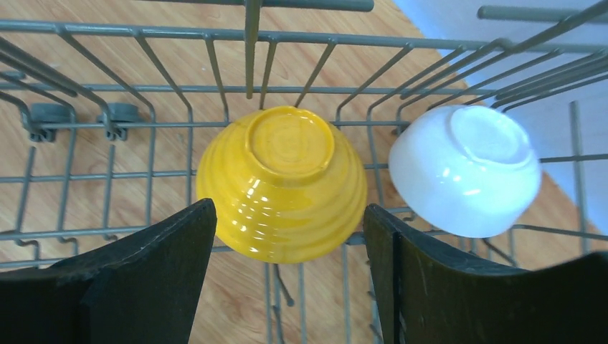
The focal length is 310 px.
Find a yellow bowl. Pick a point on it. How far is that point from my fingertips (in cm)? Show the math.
Where the fingertips would meet: at (288, 207), depth ≈ 14.9 cm
Yellow bowl: at (282, 173), depth ≈ 17.9 cm
Ahead = object depth - fingertip depth = 17.9 - 14.9 = 3.0 cm
Right of the fingertips ≈ -0.5 cm
Down from the fingertips ≈ -1.6 cm
Straight-line distance = √(ahead² + right² + down²) = √(3.0² + (-0.5)² + (-1.6)²) = 3.4 cm
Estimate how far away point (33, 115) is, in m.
0.231
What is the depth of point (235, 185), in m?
0.189
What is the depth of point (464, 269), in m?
0.066
